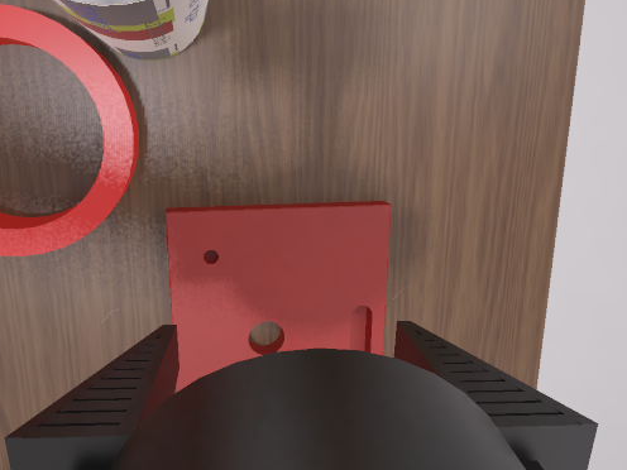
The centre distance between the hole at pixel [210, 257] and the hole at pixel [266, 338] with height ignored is 52 millimeters.
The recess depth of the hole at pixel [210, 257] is 7 millimeters.
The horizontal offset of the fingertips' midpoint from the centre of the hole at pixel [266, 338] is 44 millimeters.
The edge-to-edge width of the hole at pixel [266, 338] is 19 millimeters.
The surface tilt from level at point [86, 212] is 0°.
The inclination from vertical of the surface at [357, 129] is 90°.
